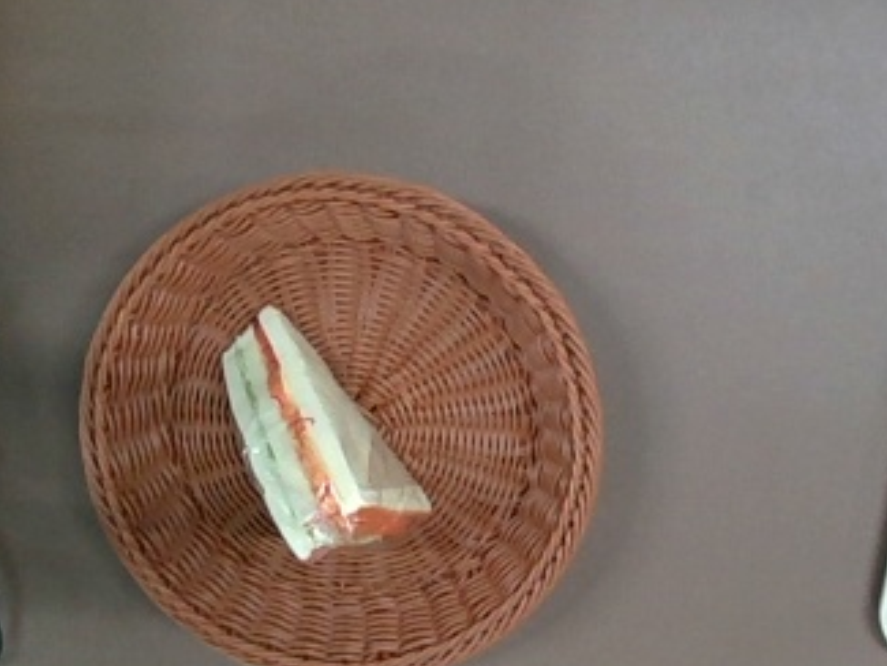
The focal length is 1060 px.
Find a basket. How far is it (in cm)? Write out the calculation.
Location: (511, 315)
Edge pixels: (80, 428), (601, 428)
Apparent size = 601 − 80 = 521 px
True size ≈ 29.2 cm
Distance = focal length × true size ÷ apparent size = 1060 × 29.2 ÷ 521 = 59.4 cm
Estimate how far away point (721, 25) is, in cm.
59.8
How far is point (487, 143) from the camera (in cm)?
61.4
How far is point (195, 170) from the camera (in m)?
0.620
